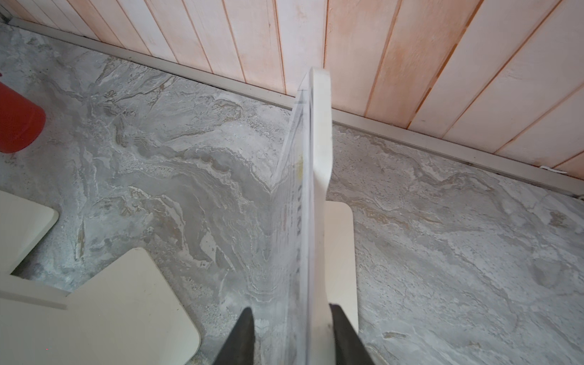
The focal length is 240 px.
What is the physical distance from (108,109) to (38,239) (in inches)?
8.37

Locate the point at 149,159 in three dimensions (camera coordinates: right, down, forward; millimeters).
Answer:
(-220, -33, 370)

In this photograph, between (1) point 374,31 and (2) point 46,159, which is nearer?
(1) point 374,31

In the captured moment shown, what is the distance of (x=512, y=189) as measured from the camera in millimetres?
293

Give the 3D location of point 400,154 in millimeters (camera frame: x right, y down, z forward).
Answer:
(150, -36, 327)

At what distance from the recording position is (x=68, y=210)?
1.163 feet

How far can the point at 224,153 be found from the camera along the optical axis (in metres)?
0.358

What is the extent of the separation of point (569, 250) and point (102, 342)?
21.47 inches

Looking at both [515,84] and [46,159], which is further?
[46,159]

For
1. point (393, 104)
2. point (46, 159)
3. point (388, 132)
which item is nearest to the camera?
point (393, 104)

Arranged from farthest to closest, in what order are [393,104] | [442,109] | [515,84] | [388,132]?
[388,132]
[393,104]
[442,109]
[515,84]

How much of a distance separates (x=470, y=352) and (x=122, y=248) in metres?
0.433

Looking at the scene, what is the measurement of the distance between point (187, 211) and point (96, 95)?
0.962 feet

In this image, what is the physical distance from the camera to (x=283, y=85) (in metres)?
0.381

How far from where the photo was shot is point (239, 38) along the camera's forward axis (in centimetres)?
34.4

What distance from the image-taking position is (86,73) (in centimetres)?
45.3

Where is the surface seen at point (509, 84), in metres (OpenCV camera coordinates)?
(0.219, -0.092, 0.238)

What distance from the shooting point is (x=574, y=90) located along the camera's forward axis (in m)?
0.218

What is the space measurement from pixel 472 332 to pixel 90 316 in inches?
16.89

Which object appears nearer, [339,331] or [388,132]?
[339,331]

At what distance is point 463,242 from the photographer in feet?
0.919

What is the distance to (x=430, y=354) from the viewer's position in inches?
9.68

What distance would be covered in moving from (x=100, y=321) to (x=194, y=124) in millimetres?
272
